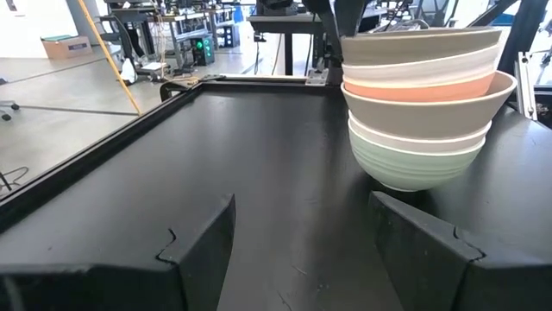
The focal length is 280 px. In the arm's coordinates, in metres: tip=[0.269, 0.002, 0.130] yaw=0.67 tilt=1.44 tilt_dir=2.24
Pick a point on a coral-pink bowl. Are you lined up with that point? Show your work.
Coral-pink bowl: at (470, 89)
Where the gripper would land if lowered straight down: below the image
Error right in the image ≈ 0.156 m
Error up in the image ≈ 0.152 m
Image right, in the arm's axes = (cos(yaw), sin(yaw)) = (cos(0.67), sin(0.67)) = (0.784, 0.621)
Image up, in the arm's axes = (-sin(yaw), cos(yaw)) = (-0.621, 0.784)
Move = error right × image right + error up × image up = 0.156 × (0.784, 0.621) + 0.152 × (-0.621, 0.784) = (0.028, 0.216) m
Goal = tip + move = (0.269, 0.002) + (0.028, 0.216) = (0.297, 0.218) m
Length of the move = √(0.028² + 0.216²) = 0.218 m
Lined up (within 0.02 m)? 0.218 ≥ 0.02, so no
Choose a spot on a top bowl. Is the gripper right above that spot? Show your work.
Top bowl: at (393, 47)
Where the gripper would land if lowered straight down: below the image
Error right in the image ≈ 0.091 m
Error up in the image ≈ 0.171 m
Image right, in the arm's axes = (cos(yaw), sin(yaw)) = (cos(0.67), sin(0.67)) = (0.784, 0.621)
Image up, in the arm's axes = (-sin(yaw), cos(yaw)) = (-0.621, 0.784)
Move = error right × image right + error up × image up = 0.091 × (0.784, 0.621) + 0.171 × (-0.621, 0.784) = (-0.035, 0.191) m
Goal = tip + move = (0.269, 0.002) + (-0.035, 0.191) = (0.234, 0.193) m
Length of the move = √((-0.035)² + 0.191²) = 0.194 m
Lined up (within 0.02 m)? 0.194 ≥ 0.02, so no
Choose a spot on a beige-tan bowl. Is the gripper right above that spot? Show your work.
Beige-tan bowl: at (440, 120)
Where the gripper would land if lowered straight down: below the image
Error right in the image ≈ 0.133 m
Error up in the image ≈ 0.145 m
Image right, in the arm's axes = (cos(yaw), sin(yaw)) = (cos(0.67), sin(0.67)) = (0.784, 0.621)
Image up, in the arm's axes = (-sin(yaw), cos(yaw)) = (-0.621, 0.784)
Move = error right × image right + error up × image up = 0.133 × (0.784, 0.621) + 0.145 × (-0.621, 0.784) = (0.014, 0.196) m
Goal = tip + move = (0.269, 0.002) + (0.014, 0.196) = (0.283, 0.198) m
Length of the move = √(0.014² + 0.196²) = 0.196 m
Lined up (within 0.02 m)? 0.196 ≥ 0.02, so no
